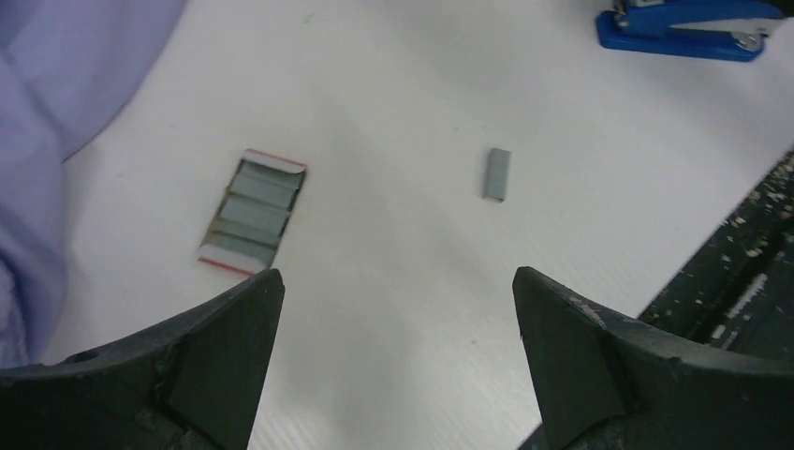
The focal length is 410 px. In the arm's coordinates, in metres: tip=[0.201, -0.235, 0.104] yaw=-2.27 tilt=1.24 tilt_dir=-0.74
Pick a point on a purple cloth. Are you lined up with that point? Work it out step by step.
Purple cloth: at (80, 46)
Going straight down, the gripper lands at: (380, 314)
Error right in the image ≈ -0.178 m
Error up in the image ≈ 0.144 m
Image right, in the arm's axes = (cos(yaw), sin(yaw)) = (cos(-2.27), sin(-2.27)) = (-0.644, -0.765)
Image up, in the arm's axes = (-sin(yaw), cos(yaw)) = (0.765, -0.644)
Move = error right · image right + error up · image up = -0.178 · (-0.644, -0.765) + 0.144 · (0.765, -0.644) = (0.225, 0.043) m
New position = tip + move = (0.201, -0.235) + (0.225, 0.043) = (0.426, -0.192) m
Length of the move = √(0.225² + 0.043²) = 0.229 m
Lined up (within 0.02 m)? 0.229 ≥ 0.02, so no
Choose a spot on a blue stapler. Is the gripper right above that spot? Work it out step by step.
Blue stapler: at (698, 28)
Going straight down, the gripper lands at: (380, 314)
Error right in the image ≈ 0.252 m
Error up in the image ≈ 0.227 m
Image right, in the arm's axes = (cos(yaw), sin(yaw)) = (cos(-2.27), sin(-2.27)) = (-0.644, -0.765)
Image up, in the arm's axes = (-sin(yaw), cos(yaw)) = (0.765, -0.644)
Move = error right · image right + error up · image up = 0.252 · (-0.644, -0.765) + 0.227 · (0.765, -0.644) = (0.011, -0.339) m
New position = tip + move = (0.201, -0.235) + (0.011, -0.339) = (0.212, -0.574) m
Length of the move = √(0.011² + (-0.339)²) = 0.339 m
Lined up (within 0.02 m)? 0.339 ≥ 0.02, so no
